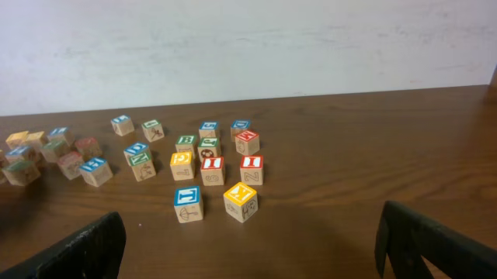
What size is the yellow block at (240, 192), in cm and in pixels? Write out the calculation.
Physical span ≈ 2.8 cm
Opposite edges: (231, 201), (248, 186)
Span in pixels = √((248 − 231)² + (201 − 186)²) = 23 px
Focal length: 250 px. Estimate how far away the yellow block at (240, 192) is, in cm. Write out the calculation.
Distance from the camera = focal length × physical span ÷ span in pixels = 250 × 2.8 ÷ 23 = 30.4 cm
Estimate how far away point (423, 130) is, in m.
0.448
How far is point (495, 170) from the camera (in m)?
0.348
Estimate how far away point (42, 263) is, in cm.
6.0
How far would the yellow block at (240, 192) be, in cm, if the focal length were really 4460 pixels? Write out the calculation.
Distance from the camera = focal length × physical span ÷ span in pixels = 4460 × 2.8 ÷ 23 = 543.0 cm
